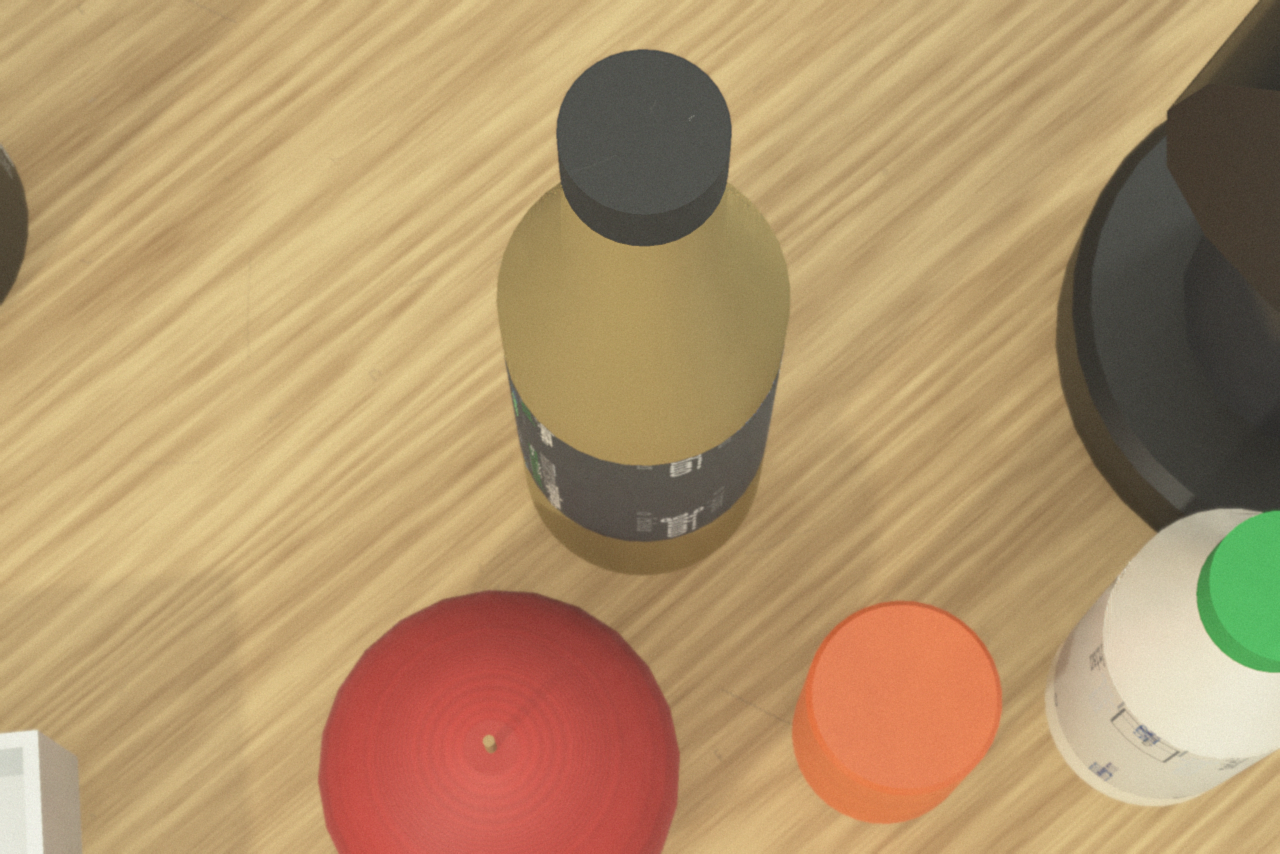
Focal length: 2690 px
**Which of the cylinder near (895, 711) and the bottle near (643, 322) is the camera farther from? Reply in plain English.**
I think the cylinder.

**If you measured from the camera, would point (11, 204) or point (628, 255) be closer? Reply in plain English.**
Closer: point (628, 255)

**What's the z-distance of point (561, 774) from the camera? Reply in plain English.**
That's 23.1 in.

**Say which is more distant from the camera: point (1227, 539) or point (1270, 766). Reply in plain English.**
I think point (1270, 766).

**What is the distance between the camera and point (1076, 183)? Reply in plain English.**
The depth is 27.5 in.

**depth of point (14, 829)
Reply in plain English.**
Point (14, 829) sits about 25.8 in away.

